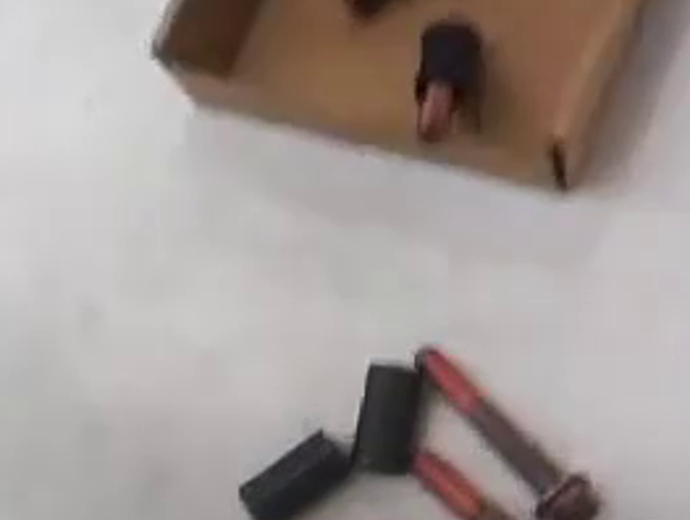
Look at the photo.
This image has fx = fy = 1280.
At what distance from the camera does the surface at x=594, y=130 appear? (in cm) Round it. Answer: ~42cm.
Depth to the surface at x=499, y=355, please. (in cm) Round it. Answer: ~41cm.
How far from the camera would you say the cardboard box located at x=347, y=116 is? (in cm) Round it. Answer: ~43cm.
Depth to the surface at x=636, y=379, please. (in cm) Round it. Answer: ~39cm.
